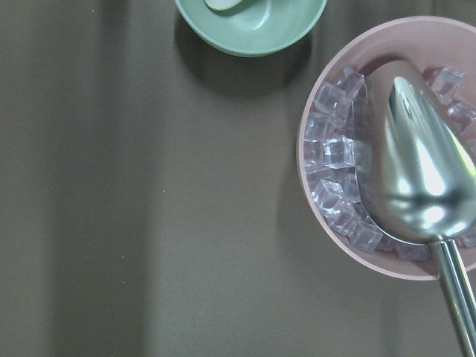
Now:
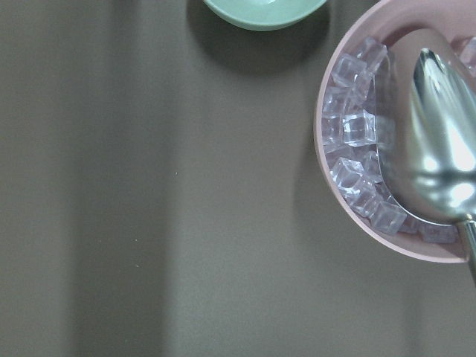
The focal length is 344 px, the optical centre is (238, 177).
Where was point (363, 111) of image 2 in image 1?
[342, 136]
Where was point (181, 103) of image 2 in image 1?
[168, 123]
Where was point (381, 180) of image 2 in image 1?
[360, 201]
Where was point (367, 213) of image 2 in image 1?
[346, 231]
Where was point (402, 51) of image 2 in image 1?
[378, 80]
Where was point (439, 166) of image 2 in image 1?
[412, 189]
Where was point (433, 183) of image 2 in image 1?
[407, 205]
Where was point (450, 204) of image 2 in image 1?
[422, 225]
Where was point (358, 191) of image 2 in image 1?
[337, 211]
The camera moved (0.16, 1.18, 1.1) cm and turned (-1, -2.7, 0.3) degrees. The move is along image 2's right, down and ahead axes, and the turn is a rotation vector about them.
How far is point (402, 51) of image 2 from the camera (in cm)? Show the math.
Same point in image 1: (378, 80)
Lens distortion: small
Corrected for the turn = (378, 80) rotated by (1, 2.7, -0.3) degrees = (398, 71)
Parallax in y = 71 - 51 = 20 px
Pixels from centre = 71 - 177 = -106 px
Depth = (focal length * move down - pixels from centre * move ahead) / parallax = (344 * 1.18 - (-106) * 1.1) / 20 = (405.92 - (-116.6)) / 20 = 522.52 / 20 = 26.1 cm
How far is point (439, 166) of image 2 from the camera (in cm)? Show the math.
Same point in image 1: (412, 189)
Lens distortion: small
Corrected for the turn = (412, 189) rotated by (1, 2.7, -0.3) degrees = (433, 182)
Parallax in y = 182 - 166 = 16 px
Pixels from centre = 182 - 177 = 5 px
Depth = (focal length * move down - pixels from centre * move ahead) / parallax = (344 * 1.18 - 5 * 1.1) / 16 = (405.92 - 5.5) / 16 = 400.42 / 16 = 25.0 cm
